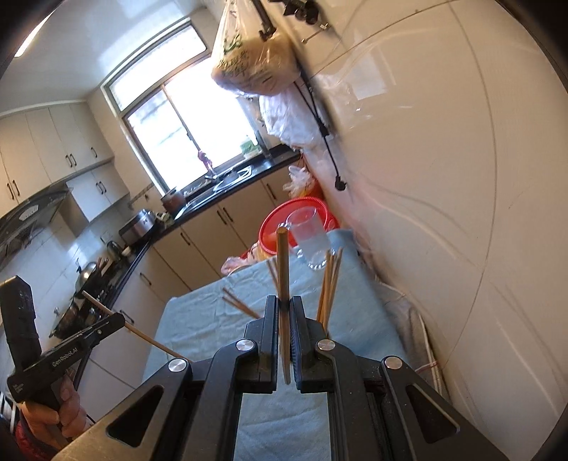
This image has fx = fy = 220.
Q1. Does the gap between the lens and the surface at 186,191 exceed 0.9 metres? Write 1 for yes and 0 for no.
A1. 1

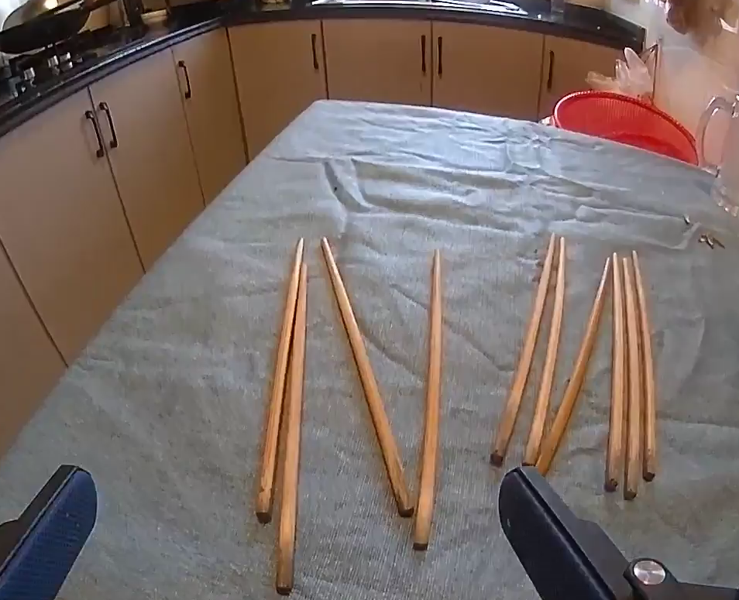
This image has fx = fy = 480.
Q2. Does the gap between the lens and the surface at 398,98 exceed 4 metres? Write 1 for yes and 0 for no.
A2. 0

